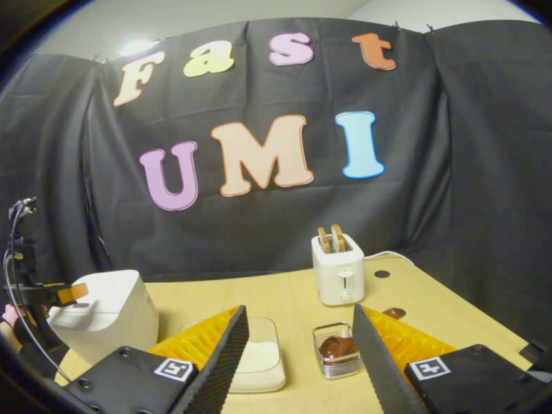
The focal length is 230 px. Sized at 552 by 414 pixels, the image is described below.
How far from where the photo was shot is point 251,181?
863 mm

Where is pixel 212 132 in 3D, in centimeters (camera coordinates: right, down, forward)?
(-25.7, -33.0, 83.4)

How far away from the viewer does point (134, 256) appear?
0.85 m

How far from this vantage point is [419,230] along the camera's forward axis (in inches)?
33.85

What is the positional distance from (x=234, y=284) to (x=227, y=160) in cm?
52.1

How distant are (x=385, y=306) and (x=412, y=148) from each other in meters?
0.73

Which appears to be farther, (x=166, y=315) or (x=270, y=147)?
(x=270, y=147)

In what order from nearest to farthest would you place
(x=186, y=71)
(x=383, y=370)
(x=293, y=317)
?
(x=383, y=370)
(x=293, y=317)
(x=186, y=71)

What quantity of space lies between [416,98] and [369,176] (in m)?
0.52

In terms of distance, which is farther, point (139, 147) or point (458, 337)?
point (139, 147)

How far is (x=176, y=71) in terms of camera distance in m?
0.78

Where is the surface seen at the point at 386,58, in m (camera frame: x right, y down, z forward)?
(0.512, -0.863, 0.808)

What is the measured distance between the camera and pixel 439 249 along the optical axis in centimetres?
86.4

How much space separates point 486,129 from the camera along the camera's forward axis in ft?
1.94

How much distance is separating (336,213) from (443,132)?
0.68 meters

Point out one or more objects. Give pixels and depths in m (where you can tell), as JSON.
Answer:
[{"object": "wooden table", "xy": [304, 411]}, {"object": "wire chopstick holder", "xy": [337, 364]}, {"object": "white toaster", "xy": [337, 270], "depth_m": 0.524}]

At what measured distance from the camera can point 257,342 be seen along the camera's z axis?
45.1cm

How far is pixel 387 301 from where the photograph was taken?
525mm
